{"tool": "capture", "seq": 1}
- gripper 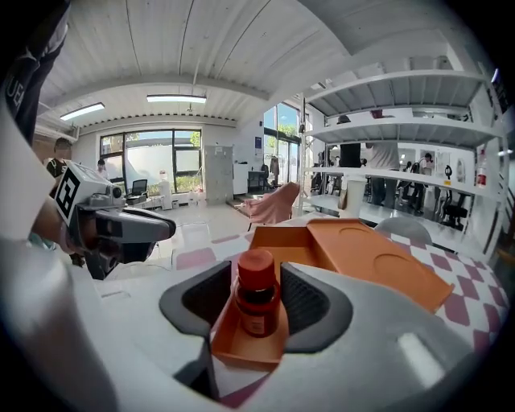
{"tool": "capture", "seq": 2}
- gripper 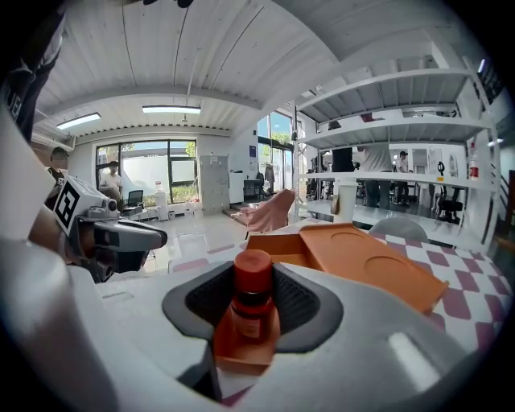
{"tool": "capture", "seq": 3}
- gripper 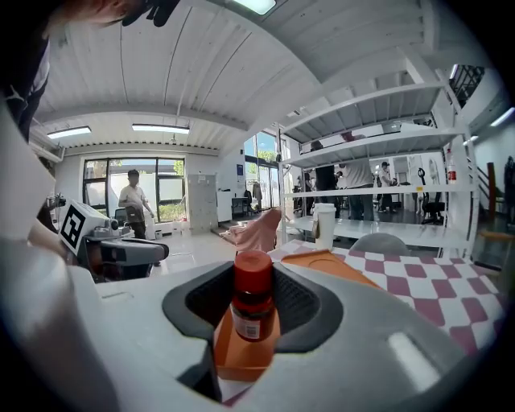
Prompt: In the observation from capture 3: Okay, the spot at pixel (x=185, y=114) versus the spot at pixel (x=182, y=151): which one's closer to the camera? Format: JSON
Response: {"result": "spot at pixel (x=185, y=114)"}

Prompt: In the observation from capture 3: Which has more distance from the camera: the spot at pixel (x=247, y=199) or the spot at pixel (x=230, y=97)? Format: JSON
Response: {"result": "spot at pixel (x=247, y=199)"}

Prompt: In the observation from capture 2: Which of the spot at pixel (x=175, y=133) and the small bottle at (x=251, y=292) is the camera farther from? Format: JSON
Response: {"result": "spot at pixel (x=175, y=133)"}

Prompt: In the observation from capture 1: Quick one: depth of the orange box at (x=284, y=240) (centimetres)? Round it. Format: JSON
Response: {"result_cm": 28}

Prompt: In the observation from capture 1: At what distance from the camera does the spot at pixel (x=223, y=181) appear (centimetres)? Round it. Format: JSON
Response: {"result_cm": 375}

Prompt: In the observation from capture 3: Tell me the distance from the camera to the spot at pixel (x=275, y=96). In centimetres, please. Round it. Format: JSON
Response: {"result_cm": 183}

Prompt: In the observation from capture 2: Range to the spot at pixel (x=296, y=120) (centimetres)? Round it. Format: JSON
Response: {"result_cm": 127}

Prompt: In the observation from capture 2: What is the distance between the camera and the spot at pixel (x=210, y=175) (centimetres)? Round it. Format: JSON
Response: {"result_cm": 355}

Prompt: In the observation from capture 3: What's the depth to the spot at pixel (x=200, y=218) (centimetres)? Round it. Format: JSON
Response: {"result_cm": 356}

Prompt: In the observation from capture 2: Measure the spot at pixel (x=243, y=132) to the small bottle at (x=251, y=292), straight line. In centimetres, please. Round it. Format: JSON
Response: {"result_cm": 436}

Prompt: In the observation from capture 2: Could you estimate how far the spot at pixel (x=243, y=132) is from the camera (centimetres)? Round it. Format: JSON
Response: {"result_cm": 368}

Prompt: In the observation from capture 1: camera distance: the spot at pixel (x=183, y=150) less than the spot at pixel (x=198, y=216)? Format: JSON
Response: {"result": false}

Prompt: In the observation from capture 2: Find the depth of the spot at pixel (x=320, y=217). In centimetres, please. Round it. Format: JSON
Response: {"result_cm": 189}

